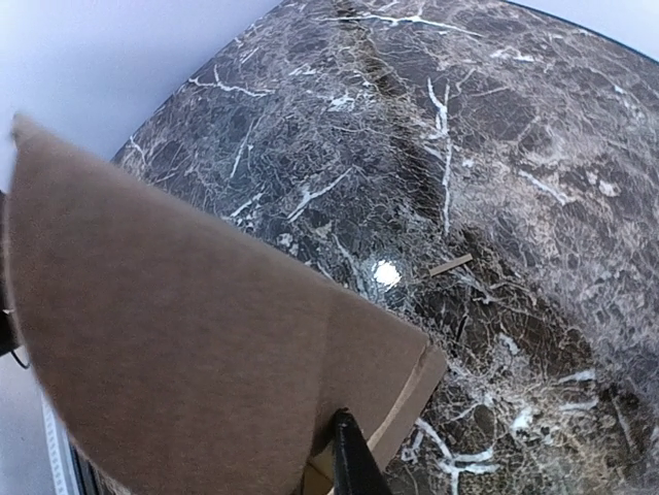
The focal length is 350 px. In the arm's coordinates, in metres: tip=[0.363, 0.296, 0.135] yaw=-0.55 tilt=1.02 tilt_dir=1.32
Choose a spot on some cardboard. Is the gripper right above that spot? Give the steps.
Cardboard: at (185, 340)
Where the gripper would land: (321, 427)
Error right in the image ≈ -0.002 m
Error up in the image ≈ 0.014 m
Image right, in the arm's axes = (cos(yaw), sin(yaw)) = (cos(-0.55), sin(-0.55)) = (0.853, -0.523)
Image up, in the arm's axes = (-sin(yaw), cos(yaw)) = (0.523, 0.853)
Move = error right × image right + error up × image up = -0.002 × (0.853, -0.523) + 0.014 × (0.523, 0.853) = (0.006, 0.013) m
New position = tip + move = (0.363, 0.296) + (0.006, 0.013) = (0.369, 0.309) m
Distance to move = √(0.006² + 0.013²) = 0.014 m
Lined up (within 0.02 m)? 0.014 < 0.02, so yes
